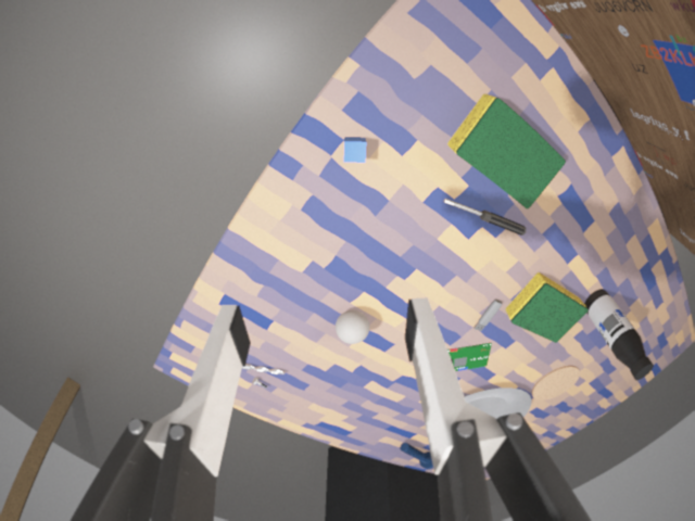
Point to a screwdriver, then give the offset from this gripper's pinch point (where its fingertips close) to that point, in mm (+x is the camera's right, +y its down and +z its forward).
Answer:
[493, 218], offset (157, -68, 186)

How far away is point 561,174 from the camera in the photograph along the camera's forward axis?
30.4cm

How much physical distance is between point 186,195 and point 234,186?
0.168 metres

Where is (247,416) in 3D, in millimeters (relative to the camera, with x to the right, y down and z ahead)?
(-544, 845, 1670)

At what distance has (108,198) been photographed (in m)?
0.968

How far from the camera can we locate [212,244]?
1072 mm

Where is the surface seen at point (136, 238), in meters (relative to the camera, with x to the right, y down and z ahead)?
(-0.752, -0.079, 1.058)

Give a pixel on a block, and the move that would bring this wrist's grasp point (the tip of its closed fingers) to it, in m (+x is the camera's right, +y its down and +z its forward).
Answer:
(355, 149), offset (0.016, -0.120, 0.143)

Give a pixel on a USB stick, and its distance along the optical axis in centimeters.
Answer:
[488,315], 40.0 centimeters

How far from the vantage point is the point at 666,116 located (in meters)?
0.345

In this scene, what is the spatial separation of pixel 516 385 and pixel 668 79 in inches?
21.28

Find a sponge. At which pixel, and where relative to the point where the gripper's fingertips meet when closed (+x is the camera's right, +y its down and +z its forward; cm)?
[506, 150], offset (14.6, -12.0, 12.3)

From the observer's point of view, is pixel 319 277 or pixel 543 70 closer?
pixel 543 70

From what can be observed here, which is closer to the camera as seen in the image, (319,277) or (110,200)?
(319,277)

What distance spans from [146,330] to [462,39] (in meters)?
1.550

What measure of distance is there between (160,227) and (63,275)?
26.42 inches

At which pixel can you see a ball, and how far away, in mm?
(352, 327), 375 mm

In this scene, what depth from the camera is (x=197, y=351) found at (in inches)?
18.04

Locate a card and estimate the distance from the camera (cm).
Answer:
(470, 356), 45.6 cm

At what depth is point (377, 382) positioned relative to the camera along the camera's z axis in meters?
0.488

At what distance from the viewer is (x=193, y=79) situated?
0.779 metres

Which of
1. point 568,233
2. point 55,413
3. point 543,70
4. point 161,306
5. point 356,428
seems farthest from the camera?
point 55,413

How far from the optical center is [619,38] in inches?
12.07
